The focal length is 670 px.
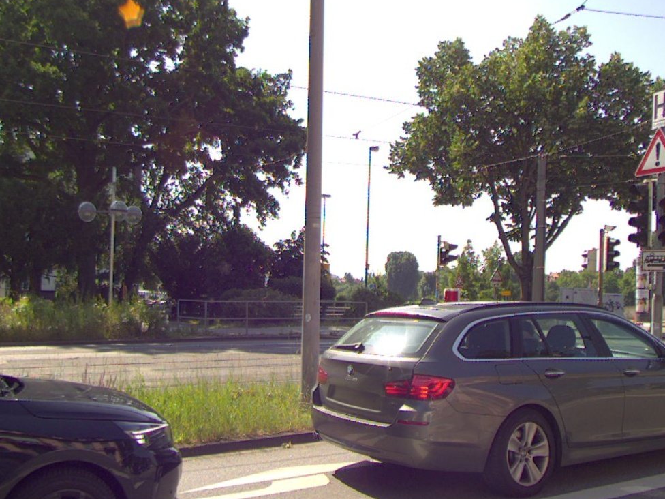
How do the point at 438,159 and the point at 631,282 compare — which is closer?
the point at 438,159

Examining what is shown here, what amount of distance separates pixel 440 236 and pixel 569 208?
42.1 feet

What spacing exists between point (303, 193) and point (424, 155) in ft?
89.7

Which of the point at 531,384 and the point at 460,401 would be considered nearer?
the point at 460,401

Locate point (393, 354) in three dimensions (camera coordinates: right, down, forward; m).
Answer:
(0.47, 0.79, 5.24)

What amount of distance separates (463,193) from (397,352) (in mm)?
32691

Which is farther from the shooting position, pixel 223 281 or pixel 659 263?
pixel 223 281

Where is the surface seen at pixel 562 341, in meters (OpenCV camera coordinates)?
(2.07, 0.81, 6.19)

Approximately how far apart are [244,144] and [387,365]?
93.9 ft

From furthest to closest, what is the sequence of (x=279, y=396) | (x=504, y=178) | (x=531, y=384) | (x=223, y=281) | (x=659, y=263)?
(x=504, y=178), (x=223, y=281), (x=659, y=263), (x=279, y=396), (x=531, y=384)

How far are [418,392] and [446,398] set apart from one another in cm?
22

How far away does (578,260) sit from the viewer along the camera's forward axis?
1821 centimetres

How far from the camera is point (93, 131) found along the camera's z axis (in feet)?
98.8

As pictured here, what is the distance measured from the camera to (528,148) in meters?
36.3

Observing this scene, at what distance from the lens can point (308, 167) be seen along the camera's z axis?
8.09 metres

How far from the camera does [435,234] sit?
23.6m

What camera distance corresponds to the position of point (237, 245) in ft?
106

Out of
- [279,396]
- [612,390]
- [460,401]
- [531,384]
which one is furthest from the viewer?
[279,396]

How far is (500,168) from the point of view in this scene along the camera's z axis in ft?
120

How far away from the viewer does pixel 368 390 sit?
17.2 ft

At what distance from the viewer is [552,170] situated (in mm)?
34231

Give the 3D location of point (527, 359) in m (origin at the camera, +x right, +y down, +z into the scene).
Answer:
(1.55, 0.85, 5.44)

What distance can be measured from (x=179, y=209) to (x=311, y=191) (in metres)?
36.5
